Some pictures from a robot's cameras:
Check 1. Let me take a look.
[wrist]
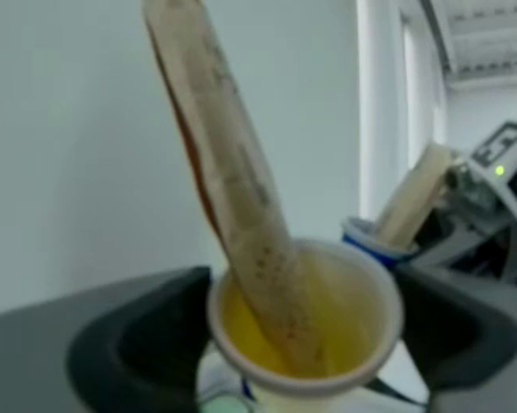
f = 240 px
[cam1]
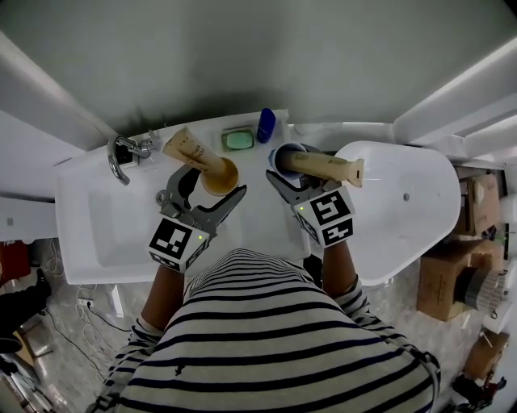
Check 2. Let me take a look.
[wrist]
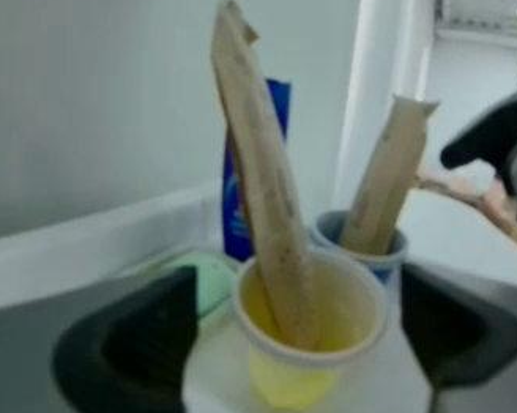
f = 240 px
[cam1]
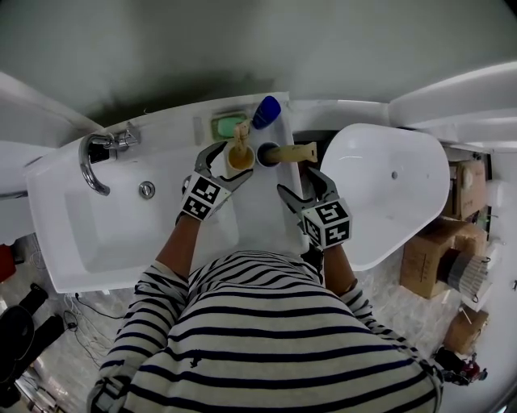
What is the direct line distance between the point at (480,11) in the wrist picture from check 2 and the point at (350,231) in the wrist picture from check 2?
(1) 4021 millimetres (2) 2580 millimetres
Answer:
(1)
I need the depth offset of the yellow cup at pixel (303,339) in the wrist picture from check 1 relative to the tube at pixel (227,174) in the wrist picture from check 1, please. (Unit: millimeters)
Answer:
23 millimetres.
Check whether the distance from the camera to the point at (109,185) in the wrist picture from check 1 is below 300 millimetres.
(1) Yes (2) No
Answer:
(2)
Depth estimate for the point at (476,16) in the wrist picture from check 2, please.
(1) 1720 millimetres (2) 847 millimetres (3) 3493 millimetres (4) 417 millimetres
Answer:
(1)
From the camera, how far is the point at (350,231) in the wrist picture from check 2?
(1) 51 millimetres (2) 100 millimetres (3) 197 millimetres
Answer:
(3)
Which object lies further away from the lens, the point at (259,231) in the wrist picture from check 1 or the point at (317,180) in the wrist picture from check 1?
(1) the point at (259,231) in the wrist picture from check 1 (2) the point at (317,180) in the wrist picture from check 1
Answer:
(2)
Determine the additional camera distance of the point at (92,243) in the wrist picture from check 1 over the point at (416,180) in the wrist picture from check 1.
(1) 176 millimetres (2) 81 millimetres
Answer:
(1)
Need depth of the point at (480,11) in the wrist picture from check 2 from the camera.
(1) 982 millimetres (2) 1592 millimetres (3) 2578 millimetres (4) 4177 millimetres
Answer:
(2)
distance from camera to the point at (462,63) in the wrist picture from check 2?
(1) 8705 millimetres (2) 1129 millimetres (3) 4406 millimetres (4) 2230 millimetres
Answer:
(4)
